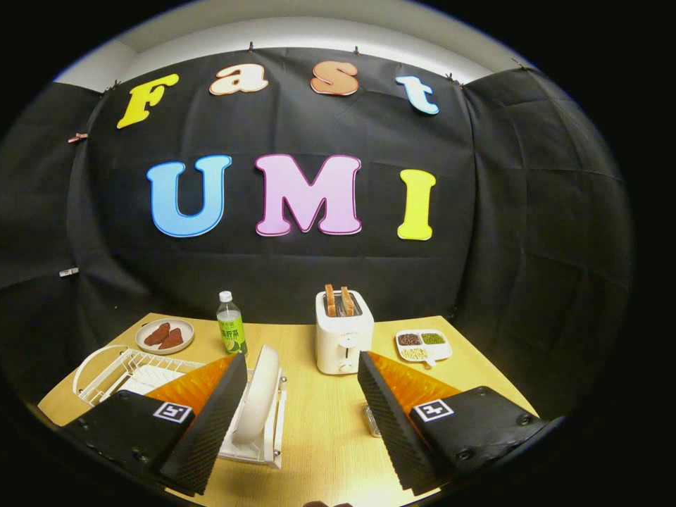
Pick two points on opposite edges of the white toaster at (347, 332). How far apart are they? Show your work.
Physical size: about 11.6 cm
Edges: (316, 332), (373, 332)
Size in the image = 373 - 316 = 57 px
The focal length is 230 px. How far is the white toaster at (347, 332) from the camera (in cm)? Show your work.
Distance from the camera = focal length * physical size / size in the image = 230 * 11.6 / 57 = 46.8 cm
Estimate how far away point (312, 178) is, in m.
0.691
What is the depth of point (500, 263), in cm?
73.1
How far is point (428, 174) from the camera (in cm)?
75.4
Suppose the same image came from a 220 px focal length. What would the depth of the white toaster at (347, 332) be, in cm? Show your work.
Distance from the camera = focal length * physical size / size in the image = 220 * 11.6 / 57 = 44.8 cm
